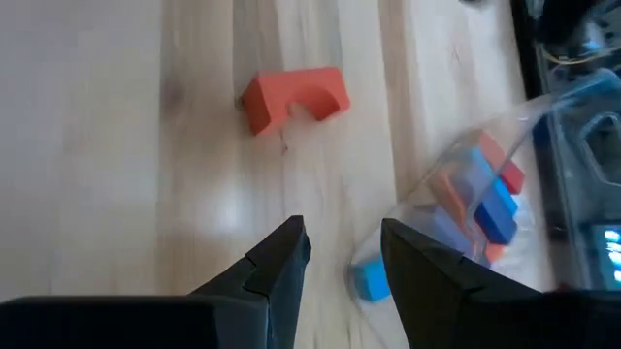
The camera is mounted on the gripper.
Q1. Next: the spot at (290, 52) or the orange arch at (294, 97), which is closer to the camera?
A1. The orange arch at (294, 97)

Q2. Determine whether the spot at (506, 184) is positioned farther from the camera than the spot at (108, 183).
A2. Yes

Q3. For the spot at (65, 223) and the spot at (415, 271), whose distance to the camera is larger?
A3. The spot at (65, 223)

Q4. Tell me the distance from the viewpoint to the spot at (50, 209).
A4. Approx. 14.9 centimeters

